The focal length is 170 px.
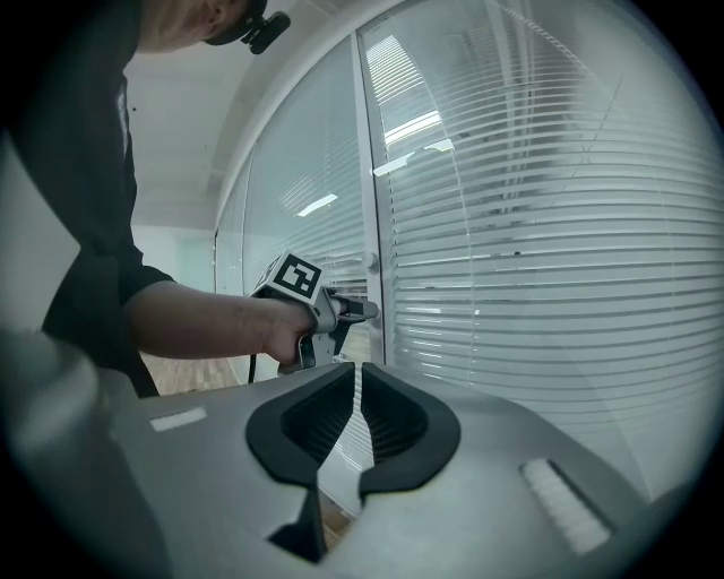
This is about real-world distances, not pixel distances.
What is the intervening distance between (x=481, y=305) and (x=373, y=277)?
0.612ft

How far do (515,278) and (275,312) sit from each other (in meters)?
0.310

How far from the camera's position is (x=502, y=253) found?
0.629 feet

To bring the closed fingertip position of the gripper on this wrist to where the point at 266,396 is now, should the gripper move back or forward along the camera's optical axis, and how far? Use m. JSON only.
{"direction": "back", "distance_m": 0.046}

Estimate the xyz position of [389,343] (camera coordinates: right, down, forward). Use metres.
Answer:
(0.049, 0.106, 0.307)

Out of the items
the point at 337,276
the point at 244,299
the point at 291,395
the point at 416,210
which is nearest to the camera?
the point at 291,395

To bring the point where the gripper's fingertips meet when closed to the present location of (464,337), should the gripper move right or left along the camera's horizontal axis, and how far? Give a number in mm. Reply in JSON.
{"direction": "right", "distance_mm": 157}

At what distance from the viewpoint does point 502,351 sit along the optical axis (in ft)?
0.635

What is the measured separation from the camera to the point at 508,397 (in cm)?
18.3

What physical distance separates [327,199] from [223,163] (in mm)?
2934

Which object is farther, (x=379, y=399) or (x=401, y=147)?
(x=401, y=147)

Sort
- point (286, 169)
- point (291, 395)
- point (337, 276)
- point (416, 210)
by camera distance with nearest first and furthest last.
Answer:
point (291, 395) < point (416, 210) < point (337, 276) < point (286, 169)

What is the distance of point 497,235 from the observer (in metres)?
0.194

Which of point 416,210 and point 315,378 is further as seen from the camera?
point 416,210

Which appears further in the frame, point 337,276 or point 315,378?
point 337,276

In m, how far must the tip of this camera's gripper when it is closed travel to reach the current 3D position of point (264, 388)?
0.057

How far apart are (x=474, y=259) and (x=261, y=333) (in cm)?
29.0

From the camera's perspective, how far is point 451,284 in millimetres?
238

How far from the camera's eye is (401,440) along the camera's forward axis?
65 mm

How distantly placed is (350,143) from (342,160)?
0.159 feet

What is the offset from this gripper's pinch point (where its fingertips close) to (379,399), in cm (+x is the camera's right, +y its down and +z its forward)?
(1.6, 0.9, -2.4)

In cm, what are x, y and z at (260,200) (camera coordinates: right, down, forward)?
(-49.4, -41.2, 70.1)

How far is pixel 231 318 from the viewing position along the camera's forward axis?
15.9 centimetres

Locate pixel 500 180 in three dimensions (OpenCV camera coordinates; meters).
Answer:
(0.195, -0.151, 0.181)

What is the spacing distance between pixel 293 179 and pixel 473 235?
573 mm

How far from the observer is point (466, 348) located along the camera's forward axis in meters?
0.225

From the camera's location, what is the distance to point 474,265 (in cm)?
21.6
